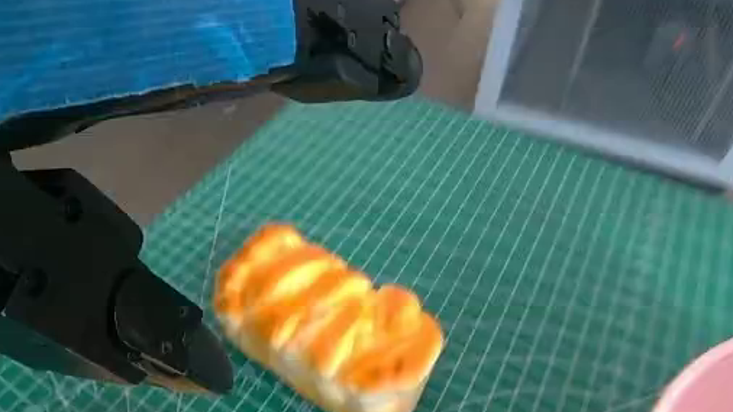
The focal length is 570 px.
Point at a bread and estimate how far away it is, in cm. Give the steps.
Pixel: (354, 347)
Edge pixels: (221, 271), (424, 382)
Size in pixels = √((424 − 221)² + (382 − 271)²) = 231 px
Real size ≈ 10.4 cm
Depth = focal length × real size / size in pixels = 570 × 10.4 / 231 = 25.7 cm
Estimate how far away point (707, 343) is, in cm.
28.1
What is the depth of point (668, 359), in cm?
27.4
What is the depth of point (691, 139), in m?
1.25
